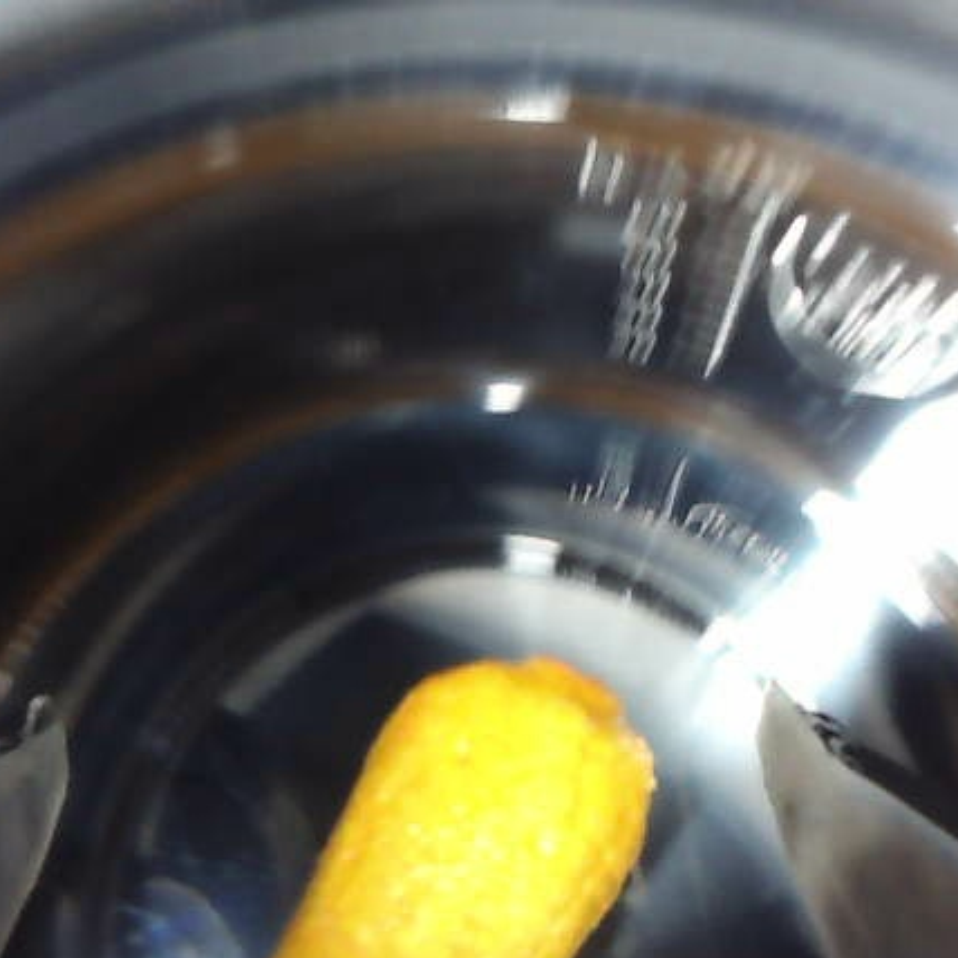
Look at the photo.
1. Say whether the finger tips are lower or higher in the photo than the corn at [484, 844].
The finger tips are higher in the photo.
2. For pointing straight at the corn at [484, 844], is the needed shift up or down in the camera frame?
Down, in the camera frame.
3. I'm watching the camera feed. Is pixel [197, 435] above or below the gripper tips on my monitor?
In the picture, pixel [197, 435] is above the gripper tips.
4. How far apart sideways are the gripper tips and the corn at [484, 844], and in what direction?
Maybe 0.9 cm right.
